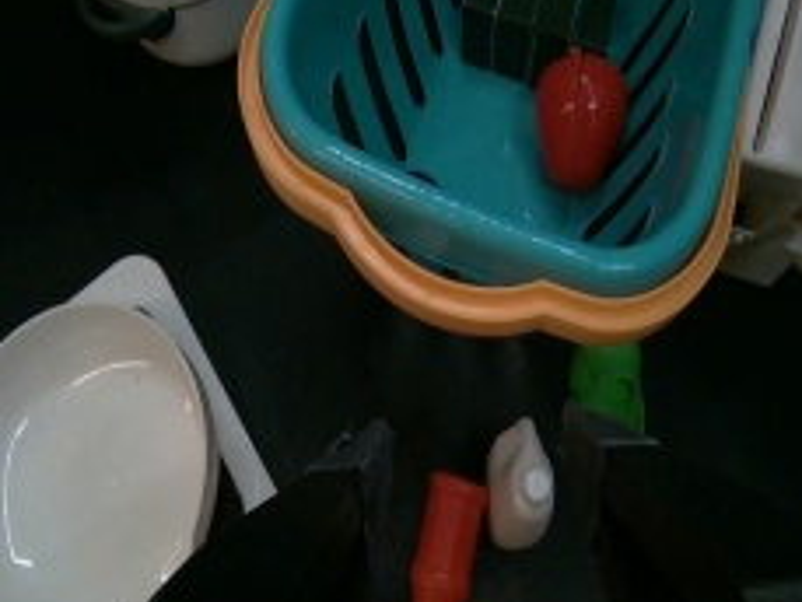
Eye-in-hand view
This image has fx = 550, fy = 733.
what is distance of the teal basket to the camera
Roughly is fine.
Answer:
approximately 0.33 meters
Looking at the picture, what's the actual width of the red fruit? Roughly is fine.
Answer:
approximately 0.04 meters
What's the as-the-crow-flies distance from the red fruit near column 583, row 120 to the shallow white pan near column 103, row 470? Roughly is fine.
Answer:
approximately 0.27 meters
